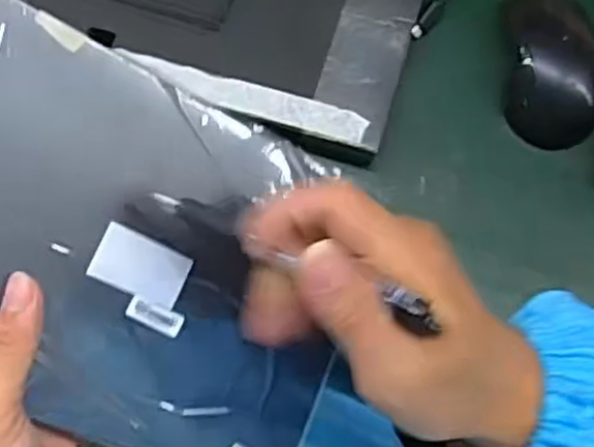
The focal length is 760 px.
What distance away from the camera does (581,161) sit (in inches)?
20.12

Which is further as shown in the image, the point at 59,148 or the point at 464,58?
the point at 464,58

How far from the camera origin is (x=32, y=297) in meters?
0.337

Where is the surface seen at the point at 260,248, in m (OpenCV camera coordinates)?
(-0.015, 0.009, 0.318)

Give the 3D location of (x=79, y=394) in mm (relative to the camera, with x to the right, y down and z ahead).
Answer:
(-102, 78, 366)

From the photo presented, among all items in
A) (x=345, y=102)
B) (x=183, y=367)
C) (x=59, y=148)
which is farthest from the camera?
(x=345, y=102)

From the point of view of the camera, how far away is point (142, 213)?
37.3 cm

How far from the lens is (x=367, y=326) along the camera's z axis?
293 millimetres

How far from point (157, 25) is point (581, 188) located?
0.298m

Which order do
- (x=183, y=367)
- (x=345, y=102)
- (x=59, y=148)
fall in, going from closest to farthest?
1. (x=59, y=148)
2. (x=183, y=367)
3. (x=345, y=102)

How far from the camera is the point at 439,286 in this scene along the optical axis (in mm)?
308

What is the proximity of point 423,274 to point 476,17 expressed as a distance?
0.280 meters

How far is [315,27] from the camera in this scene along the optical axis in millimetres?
492

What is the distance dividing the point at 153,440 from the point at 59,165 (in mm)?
142

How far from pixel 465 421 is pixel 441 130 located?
0.232m

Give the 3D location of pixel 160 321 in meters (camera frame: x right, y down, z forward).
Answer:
(-0.068, 0.047, 0.385)

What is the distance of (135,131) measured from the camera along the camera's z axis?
1.204 feet

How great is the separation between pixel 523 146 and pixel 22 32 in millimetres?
329

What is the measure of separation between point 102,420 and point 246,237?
124 millimetres

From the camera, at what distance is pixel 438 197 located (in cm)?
50.3

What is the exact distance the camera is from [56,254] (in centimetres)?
35.3

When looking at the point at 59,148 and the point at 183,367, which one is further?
the point at 183,367
